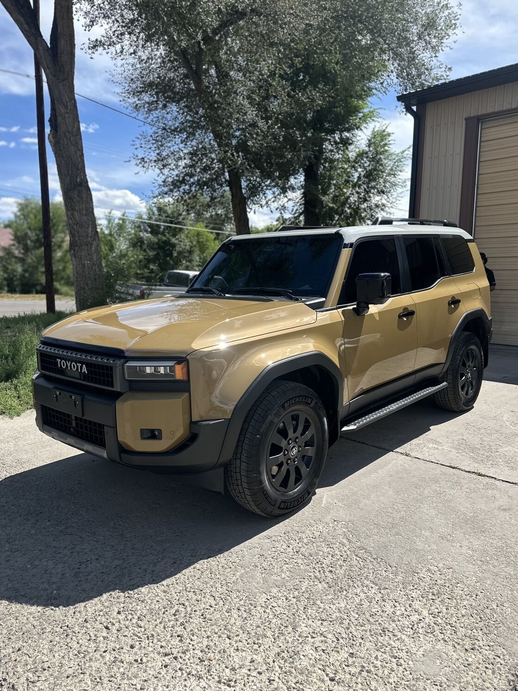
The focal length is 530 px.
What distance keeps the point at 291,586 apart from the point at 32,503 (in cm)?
202

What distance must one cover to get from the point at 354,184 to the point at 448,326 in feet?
56.3

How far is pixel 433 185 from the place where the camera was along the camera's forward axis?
35.7 feet

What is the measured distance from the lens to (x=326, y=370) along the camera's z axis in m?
3.65

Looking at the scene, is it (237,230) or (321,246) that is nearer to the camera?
(321,246)

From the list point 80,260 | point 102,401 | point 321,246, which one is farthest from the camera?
point 80,260

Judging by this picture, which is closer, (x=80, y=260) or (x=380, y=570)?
(x=380, y=570)

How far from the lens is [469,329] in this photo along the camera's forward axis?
18.5 feet

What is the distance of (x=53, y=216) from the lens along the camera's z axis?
40851 mm

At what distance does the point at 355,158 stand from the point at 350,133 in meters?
1.62

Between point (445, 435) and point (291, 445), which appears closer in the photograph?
point (291, 445)

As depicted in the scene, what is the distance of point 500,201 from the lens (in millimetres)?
10019

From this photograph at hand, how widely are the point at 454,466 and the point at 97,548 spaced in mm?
2758

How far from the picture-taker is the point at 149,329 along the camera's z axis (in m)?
3.23

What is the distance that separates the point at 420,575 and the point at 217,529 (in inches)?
48.4

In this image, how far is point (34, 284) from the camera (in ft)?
129

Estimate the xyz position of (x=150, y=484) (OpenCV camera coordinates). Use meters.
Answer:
(-0.80, 1.03, 3.99)

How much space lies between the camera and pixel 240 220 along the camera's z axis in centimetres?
1559

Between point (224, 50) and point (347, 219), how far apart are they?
953 centimetres

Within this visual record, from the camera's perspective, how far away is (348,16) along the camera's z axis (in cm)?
1511

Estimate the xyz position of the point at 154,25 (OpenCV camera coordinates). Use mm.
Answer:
(-2218, -6799, 11267)

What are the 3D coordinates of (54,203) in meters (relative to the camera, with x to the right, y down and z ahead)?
(-16.20, -11.27, 42.37)

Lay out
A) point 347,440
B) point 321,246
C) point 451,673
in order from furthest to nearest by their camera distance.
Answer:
point 347,440, point 321,246, point 451,673
